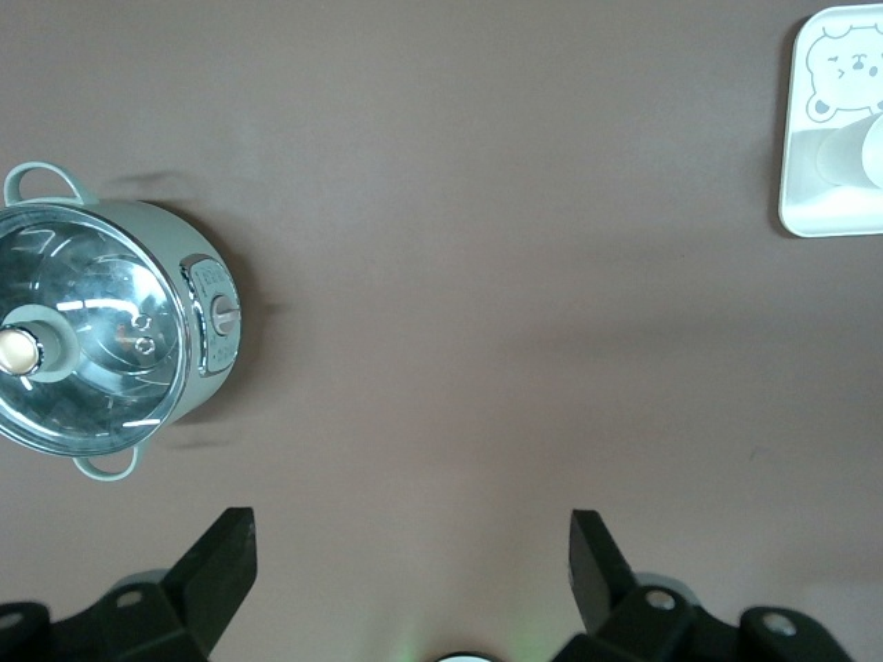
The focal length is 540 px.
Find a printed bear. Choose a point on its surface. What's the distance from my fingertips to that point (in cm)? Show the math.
Where the fingertips would meet: pixel (412, 539), depth: about 16.4 cm
Printed bear: pixel (845, 62), depth: about 53.7 cm
Forward = object depth - fingertip depth = 53.7 - 16.4 = 37.3 cm
Right of the fingertips: about 41.4 cm
Down from the fingertips: about -34.0 cm
Straight-line distance = sqrt(forward^2 + right^2 + down^2) = sqrt(37.3^2 + 41.4^2 + (-34.0)^2) = 65.3 cm
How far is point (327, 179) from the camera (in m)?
0.583
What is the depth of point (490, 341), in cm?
61.6
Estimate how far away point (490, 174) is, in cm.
57.6
